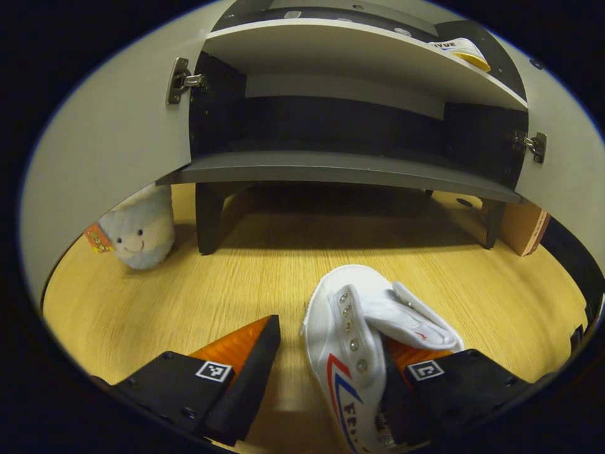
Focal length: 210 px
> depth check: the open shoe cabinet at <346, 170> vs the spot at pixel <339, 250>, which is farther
The spot at pixel <339, 250> lies farther out.
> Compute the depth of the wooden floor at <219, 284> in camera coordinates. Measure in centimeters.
Roughly 20.3cm.
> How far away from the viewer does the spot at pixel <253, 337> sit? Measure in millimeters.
I'd say 109mm.
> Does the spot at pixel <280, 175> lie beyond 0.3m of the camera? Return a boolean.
False
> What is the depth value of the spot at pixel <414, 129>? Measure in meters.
0.373m.
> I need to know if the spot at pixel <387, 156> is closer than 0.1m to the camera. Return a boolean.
False
